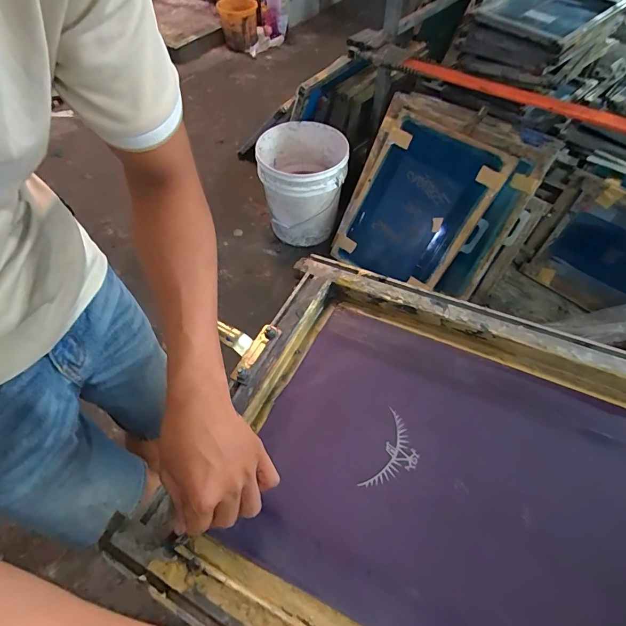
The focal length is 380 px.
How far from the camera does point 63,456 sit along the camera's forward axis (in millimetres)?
492

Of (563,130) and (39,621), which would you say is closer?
(39,621)

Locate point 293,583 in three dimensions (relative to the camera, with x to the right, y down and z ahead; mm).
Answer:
(-18, 244, 343)

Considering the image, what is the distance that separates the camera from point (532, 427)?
0.417 m

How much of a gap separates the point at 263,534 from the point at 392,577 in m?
0.125

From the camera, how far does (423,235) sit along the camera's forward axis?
51.37 inches

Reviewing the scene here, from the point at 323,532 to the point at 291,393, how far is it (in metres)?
0.156

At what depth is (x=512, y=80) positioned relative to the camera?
138.7 cm

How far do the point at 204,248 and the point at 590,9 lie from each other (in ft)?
6.305

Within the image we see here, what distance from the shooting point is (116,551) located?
0.347 meters

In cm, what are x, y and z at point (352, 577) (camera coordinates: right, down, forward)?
(3.5, 23.9, 34.3)

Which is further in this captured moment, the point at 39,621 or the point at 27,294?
the point at 27,294

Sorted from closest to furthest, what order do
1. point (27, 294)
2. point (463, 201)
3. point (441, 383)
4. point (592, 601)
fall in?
1. point (592, 601)
2. point (27, 294)
3. point (441, 383)
4. point (463, 201)

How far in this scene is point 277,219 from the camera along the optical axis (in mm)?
1431

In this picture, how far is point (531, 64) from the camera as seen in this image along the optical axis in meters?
1.356

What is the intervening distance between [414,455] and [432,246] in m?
1.010

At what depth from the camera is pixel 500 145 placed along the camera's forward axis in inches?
45.42

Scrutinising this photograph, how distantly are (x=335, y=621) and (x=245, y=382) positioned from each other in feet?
0.779

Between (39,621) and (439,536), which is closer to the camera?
(39,621)

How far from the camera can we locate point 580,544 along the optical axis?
353mm

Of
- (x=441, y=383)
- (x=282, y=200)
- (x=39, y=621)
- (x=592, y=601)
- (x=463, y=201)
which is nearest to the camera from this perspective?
(x=39, y=621)

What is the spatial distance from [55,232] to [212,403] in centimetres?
30.0

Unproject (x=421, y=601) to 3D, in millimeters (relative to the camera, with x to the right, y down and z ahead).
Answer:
(94, 250, 329)
